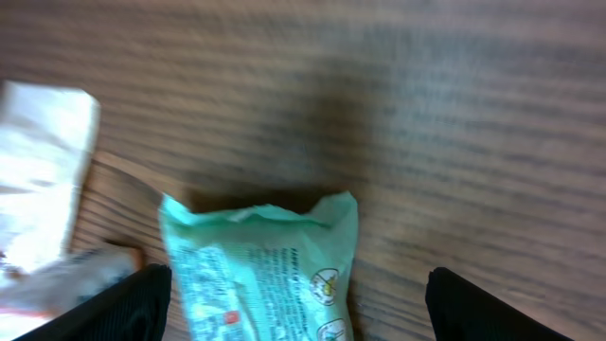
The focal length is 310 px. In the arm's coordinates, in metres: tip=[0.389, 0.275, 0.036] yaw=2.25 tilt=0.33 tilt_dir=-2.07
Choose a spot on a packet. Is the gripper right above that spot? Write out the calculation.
Packet: at (261, 257)
Where the gripper would land: (303, 267)
Offset right in the image ~ -0.014 m
Offset up in the image ~ 0.003 m
Image right, in the arm's axes = (cos(yaw), sin(yaw)) = (cos(2.25), sin(2.25)) = (-0.628, 0.778)
Image up, in the arm's axes = (-sin(yaw), cos(yaw)) = (-0.778, -0.628)
Move = offset right * image right + offset up * image up = -0.014 * (-0.628, 0.778) + 0.003 * (-0.778, -0.628) = (0.006, -0.013) m
Target = tip + move = (0.389, 0.275) + (0.006, -0.013) = (0.395, 0.262) m
Length of the move = sqrt(0.006**2 + (-0.013)**2) = 0.014 m
Lined up (within 0.02 m)? 0.014 < 0.02, so yes
